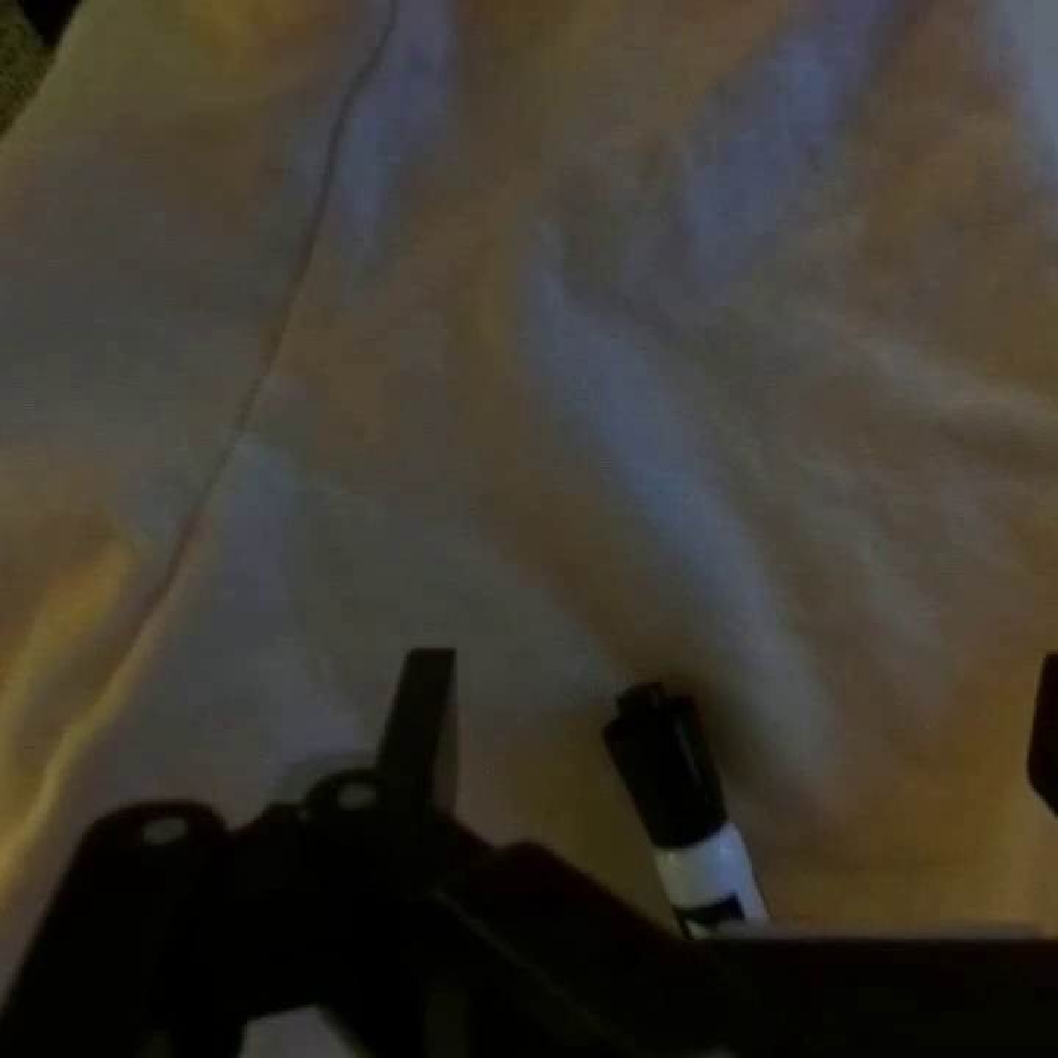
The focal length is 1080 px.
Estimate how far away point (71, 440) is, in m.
0.20
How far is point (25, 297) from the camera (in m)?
0.19
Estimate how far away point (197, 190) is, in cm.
19.0
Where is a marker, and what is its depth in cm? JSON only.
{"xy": [654, 747], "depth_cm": 20.1}
